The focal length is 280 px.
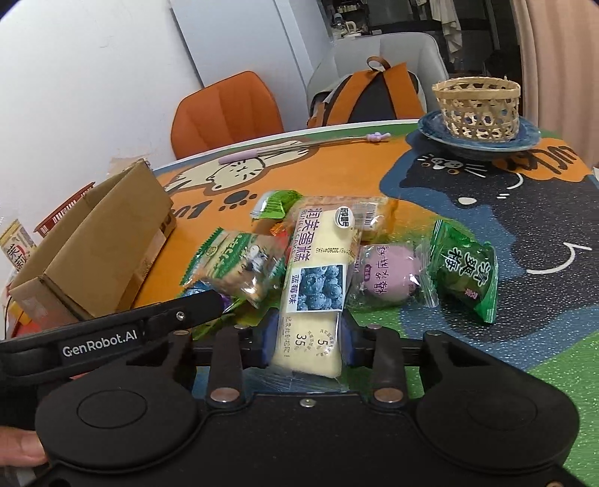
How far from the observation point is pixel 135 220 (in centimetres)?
25.6

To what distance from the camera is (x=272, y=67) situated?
3.150 ft

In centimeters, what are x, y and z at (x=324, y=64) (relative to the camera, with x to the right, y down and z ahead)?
(5.6, -59.8, 77.5)

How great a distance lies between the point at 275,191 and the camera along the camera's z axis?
273 millimetres

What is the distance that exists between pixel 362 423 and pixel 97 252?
26.7 centimetres

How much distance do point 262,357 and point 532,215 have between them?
0.239 metres

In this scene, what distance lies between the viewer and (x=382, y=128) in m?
0.403

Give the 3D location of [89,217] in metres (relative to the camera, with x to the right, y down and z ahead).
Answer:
(-0.207, -0.028, 0.205)

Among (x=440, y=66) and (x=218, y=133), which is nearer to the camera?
(x=440, y=66)

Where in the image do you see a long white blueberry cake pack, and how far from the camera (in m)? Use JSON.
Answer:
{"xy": [315, 277], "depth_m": 0.142}

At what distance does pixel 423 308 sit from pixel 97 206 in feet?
0.959

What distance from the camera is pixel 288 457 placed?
0.040 metres

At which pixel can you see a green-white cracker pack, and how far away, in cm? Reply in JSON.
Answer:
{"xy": [240, 266], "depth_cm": 18.3}

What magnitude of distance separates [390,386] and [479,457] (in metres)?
0.030

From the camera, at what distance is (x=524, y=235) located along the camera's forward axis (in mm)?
172

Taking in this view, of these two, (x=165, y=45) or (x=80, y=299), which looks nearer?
(x=80, y=299)

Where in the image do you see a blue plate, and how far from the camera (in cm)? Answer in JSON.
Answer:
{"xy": [486, 147], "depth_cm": 22.4}

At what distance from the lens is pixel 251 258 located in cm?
18.6

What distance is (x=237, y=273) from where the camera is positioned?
0.595 feet

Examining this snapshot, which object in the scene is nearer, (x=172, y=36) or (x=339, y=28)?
(x=172, y=36)

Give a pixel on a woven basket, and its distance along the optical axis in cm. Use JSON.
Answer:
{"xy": [477, 107], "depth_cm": 22.4}

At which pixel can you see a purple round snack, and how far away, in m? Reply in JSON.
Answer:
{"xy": [389, 279], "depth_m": 0.162}

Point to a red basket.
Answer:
(63,207)
